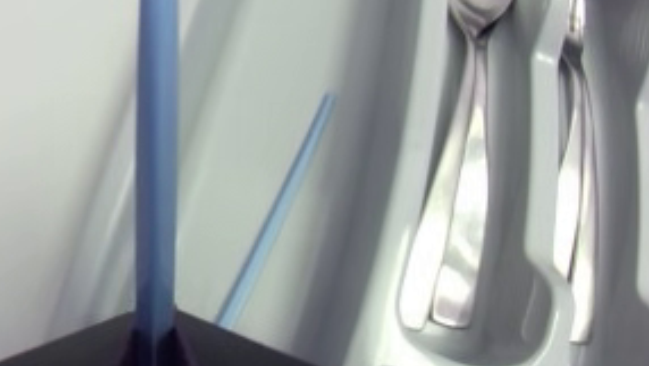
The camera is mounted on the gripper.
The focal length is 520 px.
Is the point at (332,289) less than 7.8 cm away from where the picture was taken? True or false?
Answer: false
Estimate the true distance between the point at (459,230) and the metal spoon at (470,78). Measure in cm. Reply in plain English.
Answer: Around 6.9 cm, point to point.
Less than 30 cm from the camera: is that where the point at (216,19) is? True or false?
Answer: true
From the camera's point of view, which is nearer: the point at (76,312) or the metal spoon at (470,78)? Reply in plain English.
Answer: The point at (76,312) is closest.
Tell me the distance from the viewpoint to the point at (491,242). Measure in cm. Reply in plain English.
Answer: Close to 20.6 cm.
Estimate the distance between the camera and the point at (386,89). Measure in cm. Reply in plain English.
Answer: Approximately 20.1 cm.
